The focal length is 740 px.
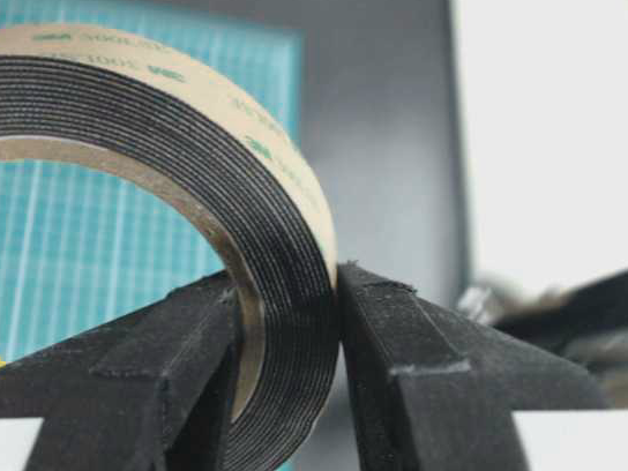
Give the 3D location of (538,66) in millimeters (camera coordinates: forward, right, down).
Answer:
(568, 173, -130)

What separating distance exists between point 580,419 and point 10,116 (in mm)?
96

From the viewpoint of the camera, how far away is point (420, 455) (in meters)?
0.077

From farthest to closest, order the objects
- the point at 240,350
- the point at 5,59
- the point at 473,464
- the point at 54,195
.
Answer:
the point at 54,195 > the point at 240,350 > the point at 5,59 > the point at 473,464

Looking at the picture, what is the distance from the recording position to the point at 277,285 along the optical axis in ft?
0.454

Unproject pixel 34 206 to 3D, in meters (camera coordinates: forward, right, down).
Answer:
(0.418, -0.160, -0.017)

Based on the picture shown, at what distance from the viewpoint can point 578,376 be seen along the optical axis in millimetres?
91

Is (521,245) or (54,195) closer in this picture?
(54,195)

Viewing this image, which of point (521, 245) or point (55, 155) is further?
point (521, 245)

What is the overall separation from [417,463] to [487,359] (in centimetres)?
2.5

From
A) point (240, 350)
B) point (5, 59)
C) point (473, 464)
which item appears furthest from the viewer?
point (240, 350)

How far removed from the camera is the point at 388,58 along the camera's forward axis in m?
0.527

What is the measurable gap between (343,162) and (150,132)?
37.1 centimetres

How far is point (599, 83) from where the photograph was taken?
0.582m

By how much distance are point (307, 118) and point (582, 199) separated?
21.5 centimetres

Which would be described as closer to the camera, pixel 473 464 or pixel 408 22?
pixel 473 464

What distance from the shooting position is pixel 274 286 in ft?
0.454

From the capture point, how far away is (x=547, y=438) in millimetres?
78

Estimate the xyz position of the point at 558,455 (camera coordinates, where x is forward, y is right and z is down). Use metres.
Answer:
(0.075, 0.025, 0.023)

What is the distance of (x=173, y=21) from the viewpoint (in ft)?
1.580

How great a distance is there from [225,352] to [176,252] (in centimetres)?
31.2

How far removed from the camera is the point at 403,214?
19.39 inches

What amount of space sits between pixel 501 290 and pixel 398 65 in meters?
0.176
